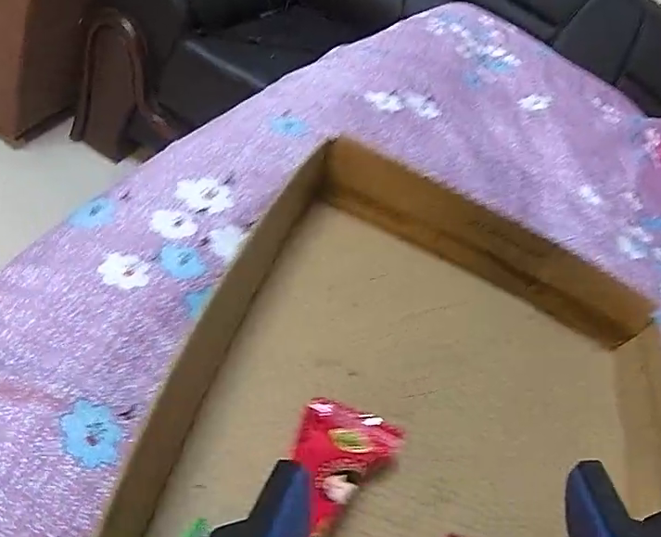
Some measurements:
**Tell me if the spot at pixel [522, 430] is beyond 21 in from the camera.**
No.

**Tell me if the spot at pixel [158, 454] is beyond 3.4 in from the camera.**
Yes.

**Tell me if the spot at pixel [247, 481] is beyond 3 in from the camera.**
Yes.

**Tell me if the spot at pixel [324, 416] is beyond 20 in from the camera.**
No.

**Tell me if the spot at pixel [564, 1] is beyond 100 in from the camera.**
No.

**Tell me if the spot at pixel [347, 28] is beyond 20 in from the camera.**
Yes.

